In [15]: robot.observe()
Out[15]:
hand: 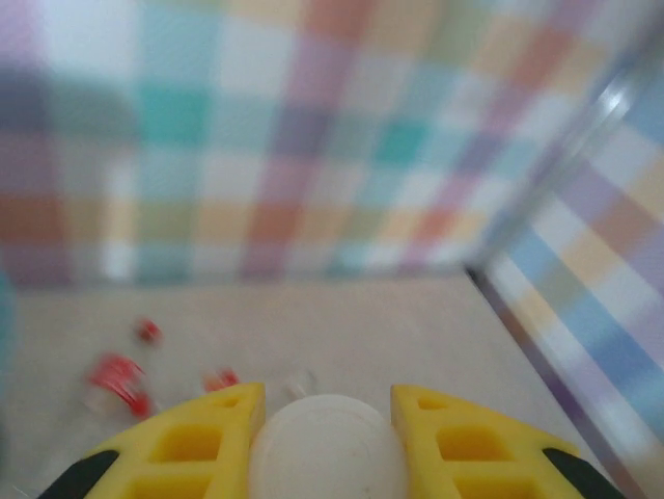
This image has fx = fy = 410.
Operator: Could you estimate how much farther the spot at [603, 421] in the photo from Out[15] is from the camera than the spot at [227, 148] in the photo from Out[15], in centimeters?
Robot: Relative to the camera, the spot at [603, 421] in the photo from Out[15] is deeper than the spot at [227, 148] in the photo from Out[15] by 20.3 centimetres.
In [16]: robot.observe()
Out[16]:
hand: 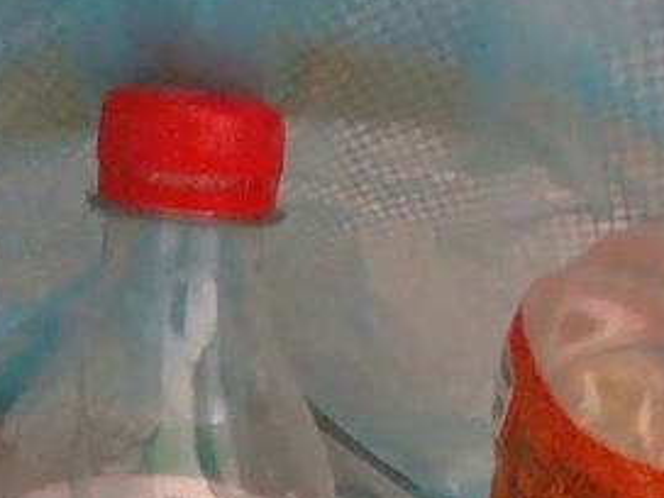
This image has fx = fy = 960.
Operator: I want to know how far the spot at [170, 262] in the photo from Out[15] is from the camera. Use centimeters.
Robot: Seen from the camera, the spot at [170, 262] in the photo from Out[15] lies at a depth of 68.6 centimetres.
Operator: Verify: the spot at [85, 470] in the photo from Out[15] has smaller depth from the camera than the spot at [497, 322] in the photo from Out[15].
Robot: yes
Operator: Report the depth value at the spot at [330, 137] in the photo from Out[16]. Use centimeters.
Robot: In camera coordinates, the spot at [330, 137] in the photo from Out[16] has a depth of 18.7 centimetres.
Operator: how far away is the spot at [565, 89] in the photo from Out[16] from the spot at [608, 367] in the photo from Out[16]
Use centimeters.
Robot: From the spot at [608, 367] in the photo from Out[16] to the spot at [565, 89] in the photo from Out[16] it is 4.4 centimetres.
